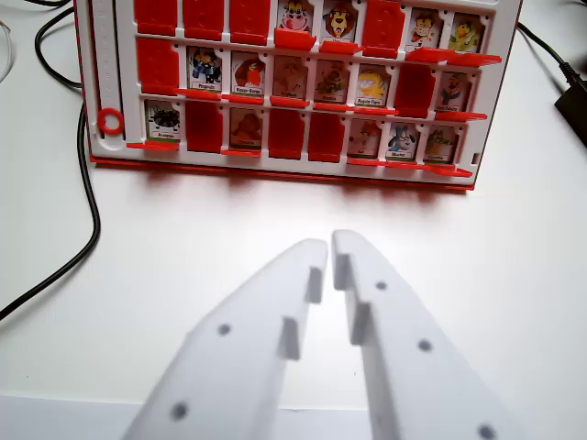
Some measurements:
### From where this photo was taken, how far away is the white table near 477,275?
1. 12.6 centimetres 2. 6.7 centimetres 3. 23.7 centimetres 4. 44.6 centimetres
3.

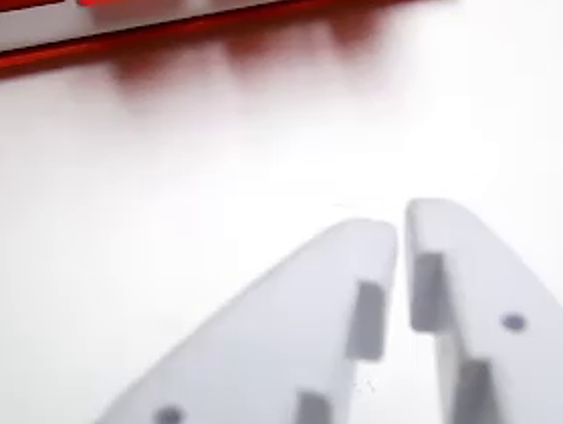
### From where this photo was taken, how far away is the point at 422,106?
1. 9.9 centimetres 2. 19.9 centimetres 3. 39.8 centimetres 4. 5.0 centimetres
2.

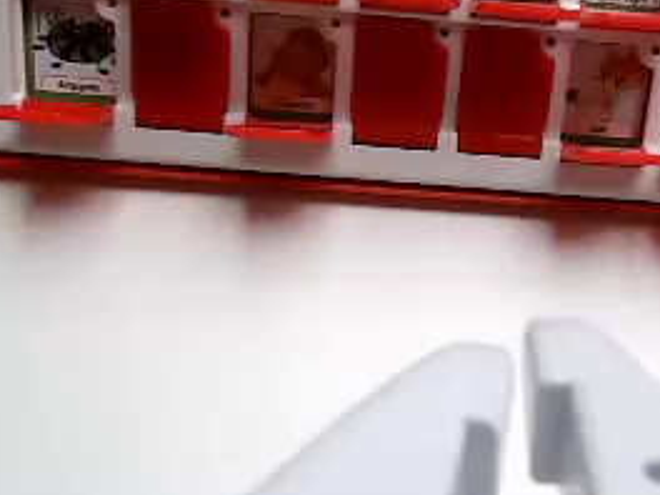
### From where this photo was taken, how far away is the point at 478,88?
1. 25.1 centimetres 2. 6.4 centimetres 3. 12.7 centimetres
1.

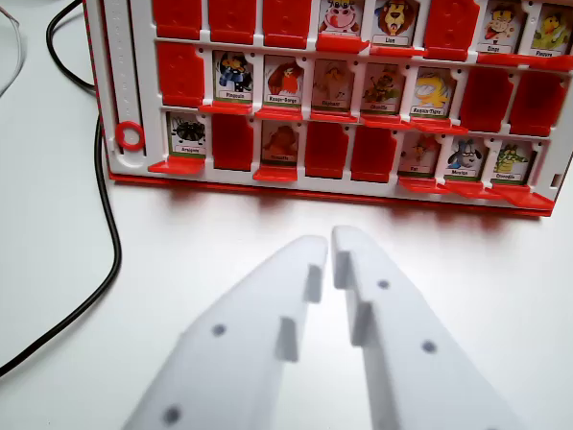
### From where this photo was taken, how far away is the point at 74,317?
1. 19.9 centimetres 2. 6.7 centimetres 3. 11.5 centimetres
1.

